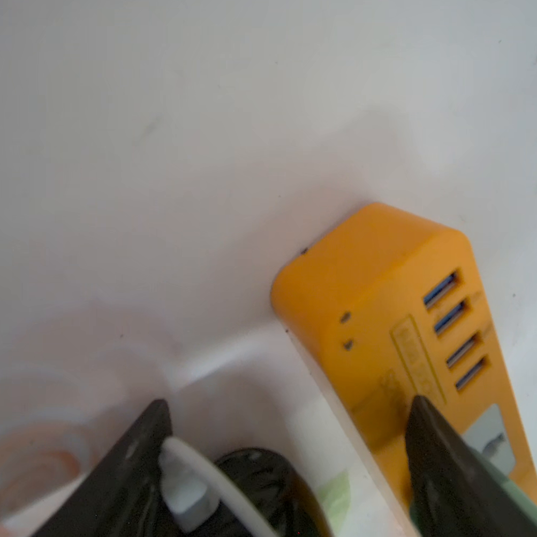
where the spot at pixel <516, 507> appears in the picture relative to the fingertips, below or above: below
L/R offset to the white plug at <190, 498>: 1.0 in to the left
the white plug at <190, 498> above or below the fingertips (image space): below
